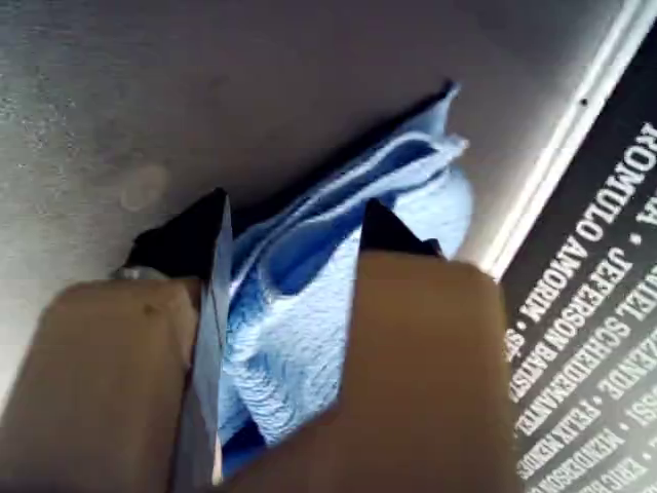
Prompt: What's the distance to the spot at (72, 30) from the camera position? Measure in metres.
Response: 0.10

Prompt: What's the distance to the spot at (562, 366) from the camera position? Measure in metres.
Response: 0.74

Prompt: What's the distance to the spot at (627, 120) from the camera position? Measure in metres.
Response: 0.52

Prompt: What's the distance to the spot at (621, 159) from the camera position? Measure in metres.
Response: 0.55

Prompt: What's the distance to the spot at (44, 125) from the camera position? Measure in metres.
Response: 0.11

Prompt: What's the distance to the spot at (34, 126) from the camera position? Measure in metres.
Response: 0.10

